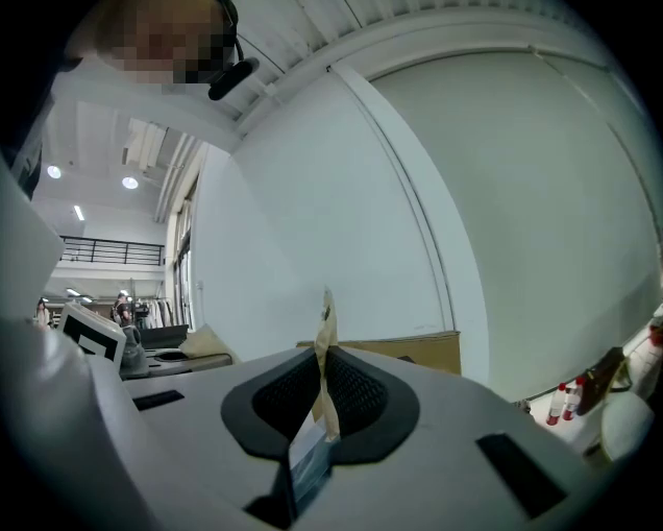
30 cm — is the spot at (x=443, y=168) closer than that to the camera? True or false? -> false
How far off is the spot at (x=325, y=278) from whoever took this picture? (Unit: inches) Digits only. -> 24.2
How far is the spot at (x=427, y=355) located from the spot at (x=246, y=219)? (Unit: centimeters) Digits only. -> 116.0
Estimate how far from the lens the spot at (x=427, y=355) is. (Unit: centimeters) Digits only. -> 37.3
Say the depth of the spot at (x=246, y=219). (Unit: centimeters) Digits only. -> 94.7
